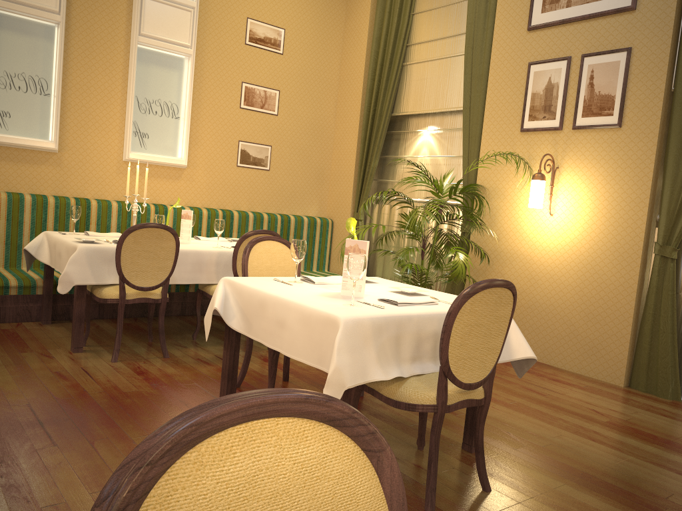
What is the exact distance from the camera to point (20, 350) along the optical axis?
13.1ft

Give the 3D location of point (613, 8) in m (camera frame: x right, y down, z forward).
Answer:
(2.17, -1.97, 4.70)

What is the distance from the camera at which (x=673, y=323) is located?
437 centimetres

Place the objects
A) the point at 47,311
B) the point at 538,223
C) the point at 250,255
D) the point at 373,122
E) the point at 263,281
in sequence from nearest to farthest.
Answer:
the point at 263,281
the point at 250,255
the point at 47,311
the point at 538,223
the point at 373,122

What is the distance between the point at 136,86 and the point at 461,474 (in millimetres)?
4988

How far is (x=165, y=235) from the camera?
4031 millimetres

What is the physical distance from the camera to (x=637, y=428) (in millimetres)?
3639

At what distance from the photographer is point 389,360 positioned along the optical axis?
246 centimetres

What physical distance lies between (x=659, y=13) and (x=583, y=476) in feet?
11.5

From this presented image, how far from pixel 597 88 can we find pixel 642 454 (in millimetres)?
2933

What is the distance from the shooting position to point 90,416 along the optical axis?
9.85 feet

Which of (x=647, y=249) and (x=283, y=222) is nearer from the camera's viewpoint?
(x=647, y=249)

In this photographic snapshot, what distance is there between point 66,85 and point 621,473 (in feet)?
17.8

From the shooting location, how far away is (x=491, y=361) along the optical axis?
2.52 m

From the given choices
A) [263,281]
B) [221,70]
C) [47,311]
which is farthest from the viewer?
[221,70]

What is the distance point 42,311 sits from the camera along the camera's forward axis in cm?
479

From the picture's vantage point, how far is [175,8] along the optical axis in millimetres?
6004

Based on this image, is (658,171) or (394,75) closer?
(658,171)

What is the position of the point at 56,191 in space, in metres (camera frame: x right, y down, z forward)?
(-2.68, -0.60, 5.58)

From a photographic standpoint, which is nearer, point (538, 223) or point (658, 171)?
point (658, 171)

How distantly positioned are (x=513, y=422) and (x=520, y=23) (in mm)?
3677

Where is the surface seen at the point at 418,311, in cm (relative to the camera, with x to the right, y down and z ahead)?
(34, 25, 261)

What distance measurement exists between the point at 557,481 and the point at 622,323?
2244 millimetres
